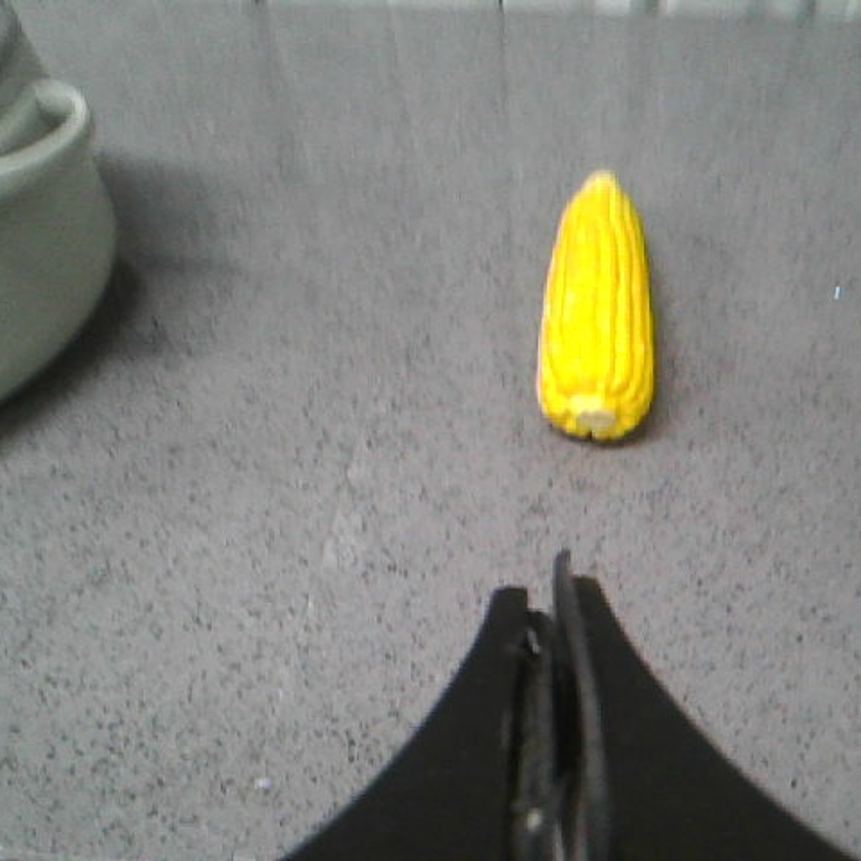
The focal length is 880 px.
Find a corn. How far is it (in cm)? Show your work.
Location: (596, 345)
Endpoints: (544, 304), (650, 304)
Apparent size = 650 - 544 = 106 px
Physical size: about 4.8 cm
Depth = focal length * physical size / apparent size = 880 * 4.8 / 106 = 39.8 cm
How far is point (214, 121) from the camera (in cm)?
58.1
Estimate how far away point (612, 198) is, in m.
0.46
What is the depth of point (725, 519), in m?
0.37
